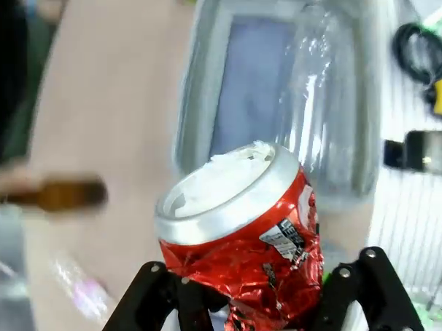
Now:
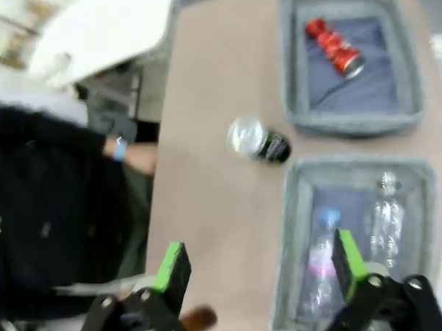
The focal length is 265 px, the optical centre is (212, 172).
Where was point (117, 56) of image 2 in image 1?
out of view
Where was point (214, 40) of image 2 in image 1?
out of view
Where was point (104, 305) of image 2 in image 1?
on the gripper
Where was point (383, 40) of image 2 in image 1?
out of view
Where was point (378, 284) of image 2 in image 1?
on the gripper
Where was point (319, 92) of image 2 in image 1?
out of view
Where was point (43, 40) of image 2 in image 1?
out of view
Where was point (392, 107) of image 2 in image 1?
out of view
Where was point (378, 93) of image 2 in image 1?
out of view
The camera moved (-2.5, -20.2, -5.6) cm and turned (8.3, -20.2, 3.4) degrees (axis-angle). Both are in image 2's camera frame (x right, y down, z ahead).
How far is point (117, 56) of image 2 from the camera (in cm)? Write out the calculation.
In image 1: out of view, so can't triangulate
Depth by eye ≈ 76.1 cm
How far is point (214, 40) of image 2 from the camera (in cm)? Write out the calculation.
In image 1: out of view, so can't triangulate
Depth by eye ≈ 56.7 cm
